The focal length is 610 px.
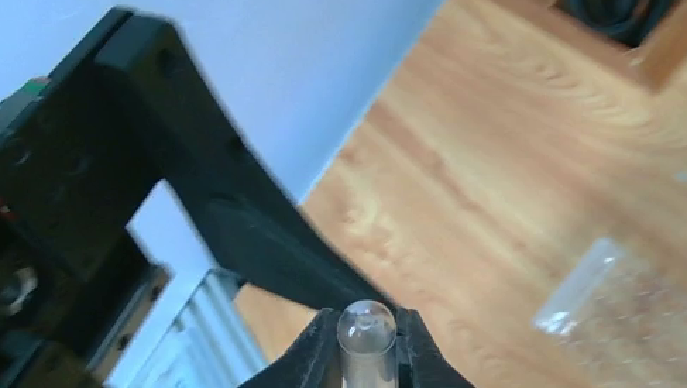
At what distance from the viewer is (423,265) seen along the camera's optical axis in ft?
1.654

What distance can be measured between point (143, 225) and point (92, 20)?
0.213 m

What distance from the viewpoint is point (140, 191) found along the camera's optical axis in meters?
0.186

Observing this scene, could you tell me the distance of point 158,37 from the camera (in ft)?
0.528

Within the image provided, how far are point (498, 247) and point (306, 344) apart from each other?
37.2cm

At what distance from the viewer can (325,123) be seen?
0.637 meters

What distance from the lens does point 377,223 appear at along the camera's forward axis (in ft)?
1.816

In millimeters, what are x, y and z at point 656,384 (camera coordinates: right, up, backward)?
(196, -119, -356)

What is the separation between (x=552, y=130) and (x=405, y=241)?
0.506ft

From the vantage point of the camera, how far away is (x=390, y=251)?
53.4 centimetres

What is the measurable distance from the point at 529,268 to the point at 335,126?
0.281m

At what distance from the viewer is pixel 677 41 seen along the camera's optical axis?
390mm

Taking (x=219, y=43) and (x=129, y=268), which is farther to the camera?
(x=219, y=43)

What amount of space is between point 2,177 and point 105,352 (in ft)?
0.250

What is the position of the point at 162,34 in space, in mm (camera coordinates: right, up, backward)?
(-45, 40, -162)

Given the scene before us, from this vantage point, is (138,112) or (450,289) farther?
(450,289)

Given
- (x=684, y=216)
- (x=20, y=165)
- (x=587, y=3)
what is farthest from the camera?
(x=587, y=3)

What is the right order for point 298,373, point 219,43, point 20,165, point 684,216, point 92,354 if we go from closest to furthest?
point 298,373 → point 20,165 → point 92,354 → point 684,216 → point 219,43

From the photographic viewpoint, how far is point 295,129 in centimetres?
62.7

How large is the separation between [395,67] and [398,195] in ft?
0.519

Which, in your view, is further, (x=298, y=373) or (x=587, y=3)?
(x=587, y=3)

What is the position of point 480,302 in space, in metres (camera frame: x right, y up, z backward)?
(0.107, -0.084, -0.458)

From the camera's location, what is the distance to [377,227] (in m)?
0.552
